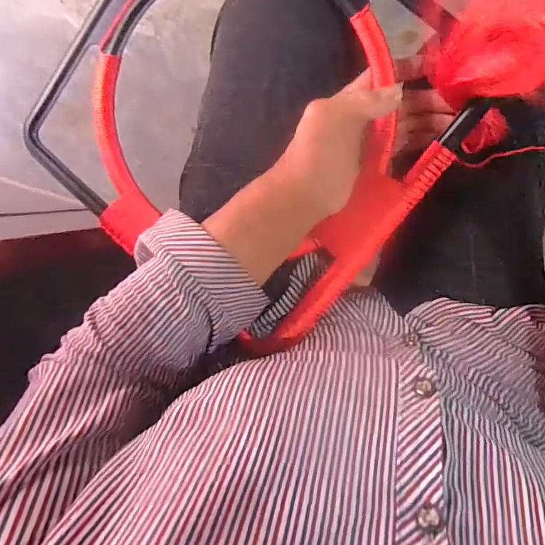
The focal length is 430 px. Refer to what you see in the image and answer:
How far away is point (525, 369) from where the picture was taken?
341 millimetres

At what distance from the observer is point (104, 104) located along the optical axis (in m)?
0.388

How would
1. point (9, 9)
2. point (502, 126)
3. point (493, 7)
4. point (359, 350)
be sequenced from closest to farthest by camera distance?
point (493, 7)
point (502, 126)
point (359, 350)
point (9, 9)

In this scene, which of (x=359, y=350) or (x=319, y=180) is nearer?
(x=319, y=180)

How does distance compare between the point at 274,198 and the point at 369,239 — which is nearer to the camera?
the point at 274,198

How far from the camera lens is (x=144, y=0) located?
0.360m

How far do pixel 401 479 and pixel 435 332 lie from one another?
0.409 feet

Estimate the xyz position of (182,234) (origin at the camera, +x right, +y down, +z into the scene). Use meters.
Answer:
(-0.067, -0.032, 0.341)

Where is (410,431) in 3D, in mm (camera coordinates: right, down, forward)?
(88, 96, 276)

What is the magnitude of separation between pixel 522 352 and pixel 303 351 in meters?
0.179

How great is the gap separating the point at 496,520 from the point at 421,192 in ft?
0.756

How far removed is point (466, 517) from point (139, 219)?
347 mm

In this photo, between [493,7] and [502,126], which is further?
[502,126]

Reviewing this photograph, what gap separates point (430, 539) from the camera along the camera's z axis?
0.237 meters

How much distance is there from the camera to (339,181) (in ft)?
1.057

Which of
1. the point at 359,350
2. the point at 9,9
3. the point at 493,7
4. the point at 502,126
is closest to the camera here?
the point at 493,7

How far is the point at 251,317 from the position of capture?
0.370m

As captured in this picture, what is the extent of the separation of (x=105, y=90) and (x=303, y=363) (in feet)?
0.978

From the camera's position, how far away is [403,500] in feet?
0.830

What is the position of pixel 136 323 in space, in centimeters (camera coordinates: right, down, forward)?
(-9.5, 3.3, 33.9)

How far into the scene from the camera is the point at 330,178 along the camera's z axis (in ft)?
1.039

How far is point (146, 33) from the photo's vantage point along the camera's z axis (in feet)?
2.753

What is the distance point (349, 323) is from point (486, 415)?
123 millimetres
